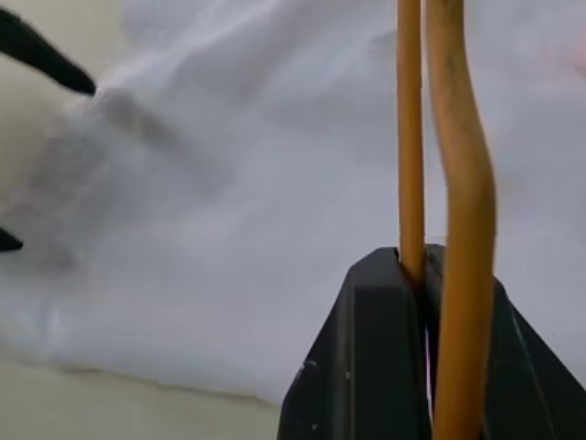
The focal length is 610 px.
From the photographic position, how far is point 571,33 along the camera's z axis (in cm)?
23.2

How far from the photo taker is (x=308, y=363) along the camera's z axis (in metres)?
0.07

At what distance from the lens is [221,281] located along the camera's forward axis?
248mm

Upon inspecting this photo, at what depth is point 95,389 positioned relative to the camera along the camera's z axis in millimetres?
251

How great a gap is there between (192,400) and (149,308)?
0.155 ft

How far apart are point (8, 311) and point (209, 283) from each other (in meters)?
0.10

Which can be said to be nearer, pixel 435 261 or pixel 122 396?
pixel 435 261

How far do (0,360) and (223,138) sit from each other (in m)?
0.14

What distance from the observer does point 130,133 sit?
0.30 metres

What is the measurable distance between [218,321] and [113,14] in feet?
0.70

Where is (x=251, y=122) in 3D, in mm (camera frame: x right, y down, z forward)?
(-18, -44, 276)

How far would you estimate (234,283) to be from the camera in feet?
0.80

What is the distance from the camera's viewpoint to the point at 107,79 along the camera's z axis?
325 mm

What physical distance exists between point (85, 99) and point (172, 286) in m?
0.13

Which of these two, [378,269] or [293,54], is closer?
[378,269]

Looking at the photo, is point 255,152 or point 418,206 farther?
point 255,152

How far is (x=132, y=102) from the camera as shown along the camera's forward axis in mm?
308

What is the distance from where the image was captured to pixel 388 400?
60 mm

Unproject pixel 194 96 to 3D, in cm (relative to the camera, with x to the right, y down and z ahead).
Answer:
(-4.7, -5.9, 29.5)

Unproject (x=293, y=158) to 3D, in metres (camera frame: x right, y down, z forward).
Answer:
(0.000, -0.026, 0.258)

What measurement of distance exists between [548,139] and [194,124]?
16.1cm
